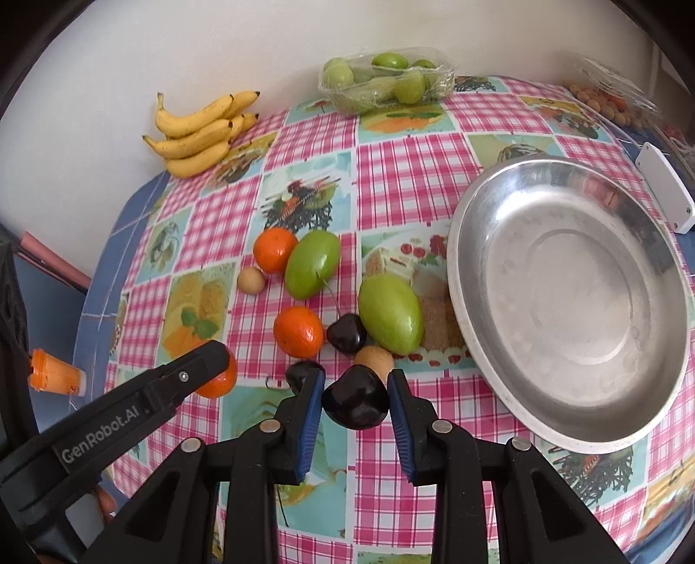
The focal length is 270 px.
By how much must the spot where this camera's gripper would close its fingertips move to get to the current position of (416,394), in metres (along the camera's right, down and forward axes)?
(0.040, 0.021, 0.035)

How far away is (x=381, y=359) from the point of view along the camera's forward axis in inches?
6.27

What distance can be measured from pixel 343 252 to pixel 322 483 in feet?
0.594

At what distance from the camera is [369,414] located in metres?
0.105

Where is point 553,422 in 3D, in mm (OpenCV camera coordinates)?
(115, 67, 110)

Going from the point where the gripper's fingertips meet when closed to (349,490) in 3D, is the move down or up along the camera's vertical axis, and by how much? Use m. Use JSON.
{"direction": "down", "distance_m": 0.088}

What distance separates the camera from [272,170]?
29.5 centimetres

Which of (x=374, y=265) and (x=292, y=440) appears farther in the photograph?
(x=374, y=265)

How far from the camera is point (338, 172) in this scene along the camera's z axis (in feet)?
0.850

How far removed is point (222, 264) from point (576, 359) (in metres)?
0.331

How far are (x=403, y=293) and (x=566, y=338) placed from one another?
12.5 cm

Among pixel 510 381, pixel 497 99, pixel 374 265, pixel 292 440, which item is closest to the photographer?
pixel 292 440

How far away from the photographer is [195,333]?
0.785 feet

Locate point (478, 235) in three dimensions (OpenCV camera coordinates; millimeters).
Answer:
(93, -52, 176)

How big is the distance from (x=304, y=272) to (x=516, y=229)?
0.171 metres

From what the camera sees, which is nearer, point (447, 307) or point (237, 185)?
point (447, 307)

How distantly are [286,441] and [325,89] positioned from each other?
0.368 meters

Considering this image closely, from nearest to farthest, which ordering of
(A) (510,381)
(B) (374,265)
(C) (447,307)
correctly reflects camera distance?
(A) (510,381)
(C) (447,307)
(B) (374,265)

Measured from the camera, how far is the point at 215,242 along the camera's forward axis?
28.0 centimetres

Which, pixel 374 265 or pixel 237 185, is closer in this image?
pixel 374 265

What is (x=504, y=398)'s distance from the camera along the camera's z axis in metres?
0.118

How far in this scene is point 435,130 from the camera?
0.243 meters

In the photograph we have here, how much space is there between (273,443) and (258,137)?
1.480 feet

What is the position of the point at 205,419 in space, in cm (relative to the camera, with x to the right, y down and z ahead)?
(-13.3, 10.3, 20.0)

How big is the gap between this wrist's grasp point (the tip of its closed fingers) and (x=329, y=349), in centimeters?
6.6

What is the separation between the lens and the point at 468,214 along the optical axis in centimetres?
16.6

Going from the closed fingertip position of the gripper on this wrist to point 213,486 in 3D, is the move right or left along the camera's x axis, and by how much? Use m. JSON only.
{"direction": "left", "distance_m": 0.044}
